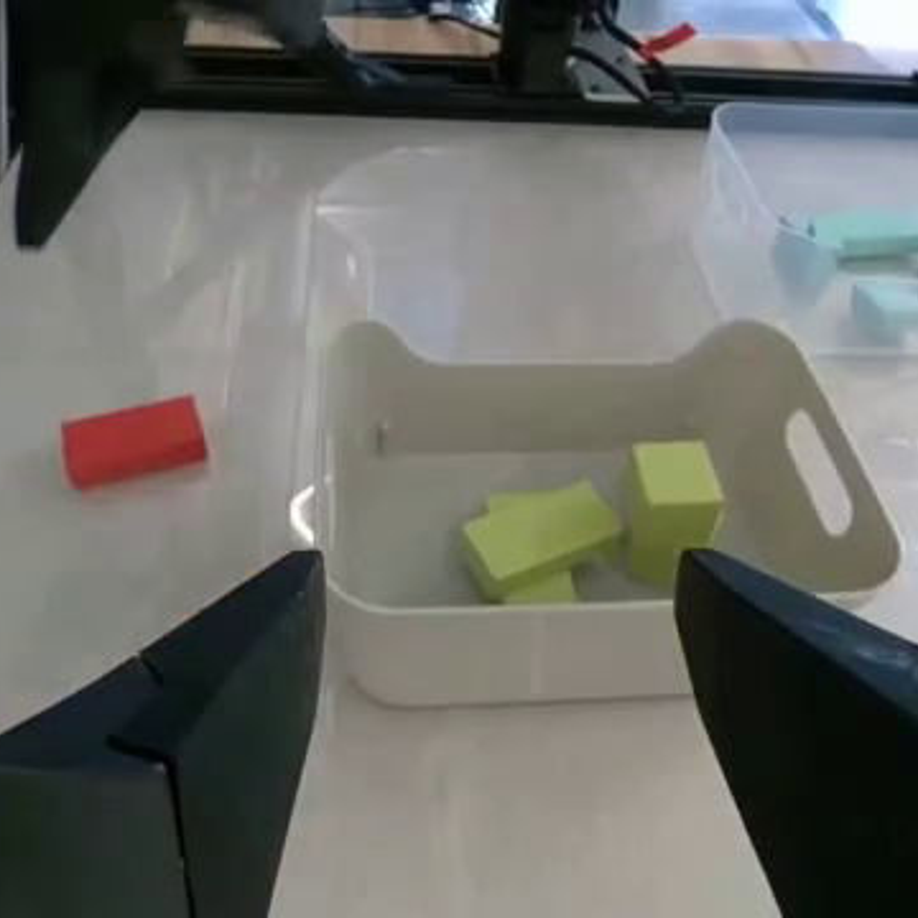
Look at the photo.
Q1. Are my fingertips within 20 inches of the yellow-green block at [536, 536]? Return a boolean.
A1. true

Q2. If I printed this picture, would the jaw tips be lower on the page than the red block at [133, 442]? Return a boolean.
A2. True.

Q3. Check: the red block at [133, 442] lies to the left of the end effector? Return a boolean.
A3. true

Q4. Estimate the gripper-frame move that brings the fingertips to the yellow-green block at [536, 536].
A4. Move the gripper 0.03 metres right, 0.09 metres down and 0.20 metres forward.

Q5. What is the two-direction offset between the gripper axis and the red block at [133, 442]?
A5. The alignment correction needed for the red block at [133, 442] in the tool frame is 0.15 metres left and 0.07 metres down.

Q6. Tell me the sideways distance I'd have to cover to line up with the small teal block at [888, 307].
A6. About 0.22 metres right, I think.

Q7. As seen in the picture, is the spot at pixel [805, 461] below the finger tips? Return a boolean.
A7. False.

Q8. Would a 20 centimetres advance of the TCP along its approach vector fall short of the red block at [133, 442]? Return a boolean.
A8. true

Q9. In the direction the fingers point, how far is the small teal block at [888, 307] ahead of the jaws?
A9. Roughly 0.34 metres ahead of the tips.

